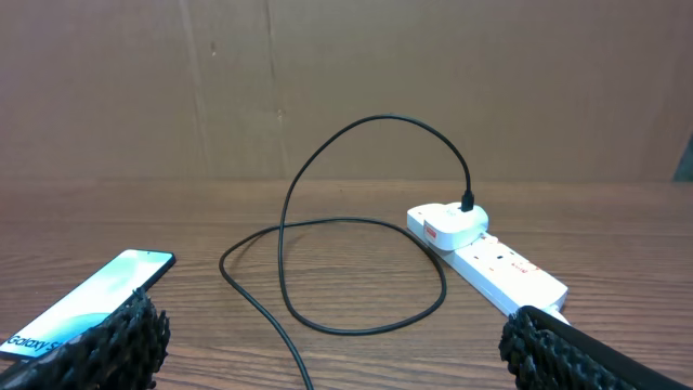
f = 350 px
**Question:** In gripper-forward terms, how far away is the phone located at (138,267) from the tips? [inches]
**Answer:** 10.3in.

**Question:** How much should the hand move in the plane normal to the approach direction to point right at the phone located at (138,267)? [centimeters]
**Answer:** 24.2cm to the left, then 17.6cm down.

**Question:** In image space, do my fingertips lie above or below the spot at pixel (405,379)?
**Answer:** Above.

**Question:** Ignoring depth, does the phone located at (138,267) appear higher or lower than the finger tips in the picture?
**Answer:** Higher.

